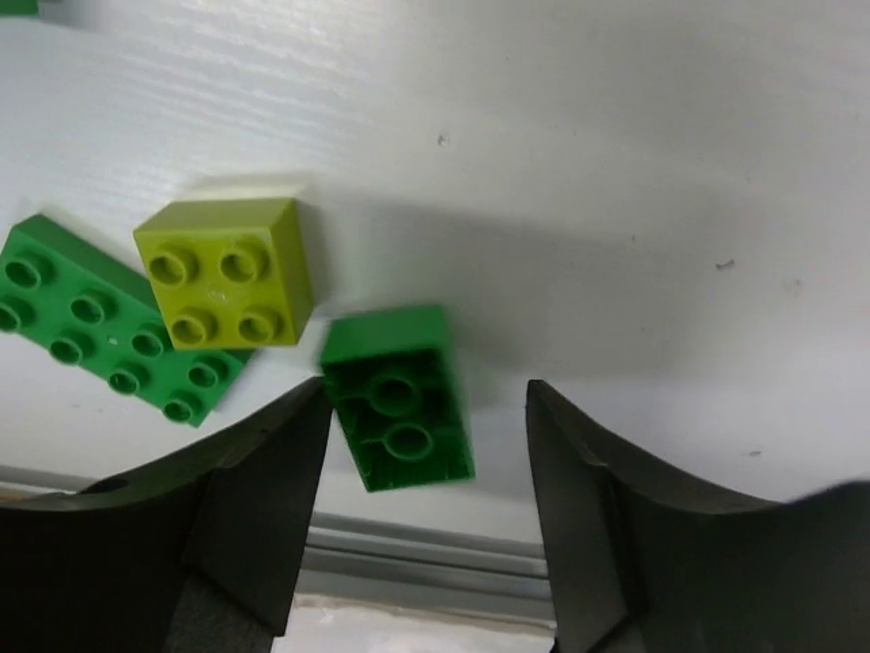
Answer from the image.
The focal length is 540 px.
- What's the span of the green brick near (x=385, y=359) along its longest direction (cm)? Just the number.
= 4.9
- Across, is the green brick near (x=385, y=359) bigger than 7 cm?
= No.
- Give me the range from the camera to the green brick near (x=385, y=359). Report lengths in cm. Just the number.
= 13.2
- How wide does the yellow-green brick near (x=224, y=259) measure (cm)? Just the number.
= 3.5
